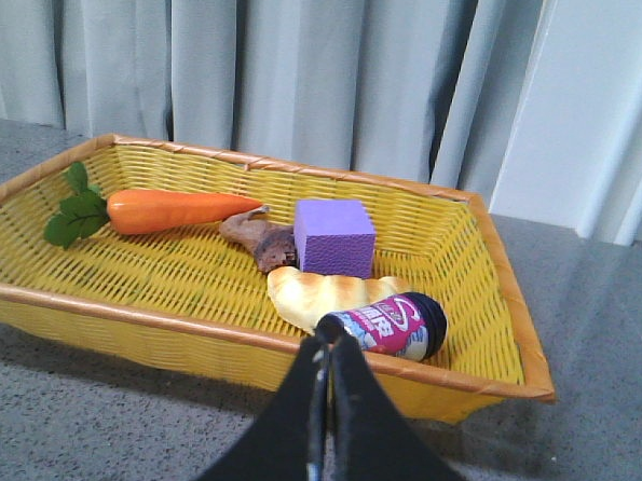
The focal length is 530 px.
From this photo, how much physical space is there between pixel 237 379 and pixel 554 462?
206mm

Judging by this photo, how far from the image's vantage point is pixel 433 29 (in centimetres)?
60.3

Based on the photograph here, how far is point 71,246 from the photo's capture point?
0.46m

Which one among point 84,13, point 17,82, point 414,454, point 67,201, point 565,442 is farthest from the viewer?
point 17,82

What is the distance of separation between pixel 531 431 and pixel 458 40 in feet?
1.46

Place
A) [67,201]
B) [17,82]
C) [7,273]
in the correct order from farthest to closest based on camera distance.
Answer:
[17,82], [67,201], [7,273]

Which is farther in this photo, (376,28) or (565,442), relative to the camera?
(376,28)

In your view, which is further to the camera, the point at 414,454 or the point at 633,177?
the point at 633,177

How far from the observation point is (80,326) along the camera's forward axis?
324 millimetres

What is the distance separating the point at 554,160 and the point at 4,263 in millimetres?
591

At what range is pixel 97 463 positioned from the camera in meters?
0.29

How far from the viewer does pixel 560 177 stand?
66.0 centimetres

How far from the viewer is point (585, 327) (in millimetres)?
482

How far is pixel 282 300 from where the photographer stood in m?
0.40

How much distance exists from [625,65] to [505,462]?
18.85 inches

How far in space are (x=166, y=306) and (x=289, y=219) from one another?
16.6 cm

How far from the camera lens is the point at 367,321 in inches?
13.32

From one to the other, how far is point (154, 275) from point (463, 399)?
0.27 metres

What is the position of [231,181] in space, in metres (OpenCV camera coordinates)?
(-0.092, -0.060, 0.541)

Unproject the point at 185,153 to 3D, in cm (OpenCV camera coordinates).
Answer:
(-14.0, -8.9, 54.5)

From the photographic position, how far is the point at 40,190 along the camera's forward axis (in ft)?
1.46

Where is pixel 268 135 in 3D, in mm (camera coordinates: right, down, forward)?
(-70, -140, 699)
